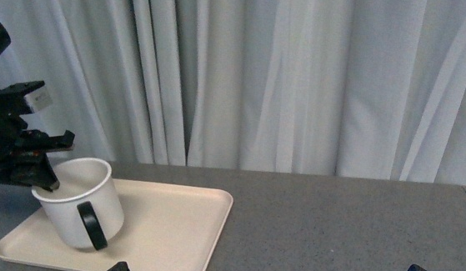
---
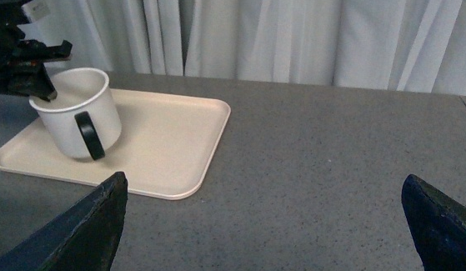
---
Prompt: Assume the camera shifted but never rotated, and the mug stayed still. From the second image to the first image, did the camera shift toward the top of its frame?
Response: yes

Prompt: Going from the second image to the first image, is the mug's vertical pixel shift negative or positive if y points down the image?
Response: positive

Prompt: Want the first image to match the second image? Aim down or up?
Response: down

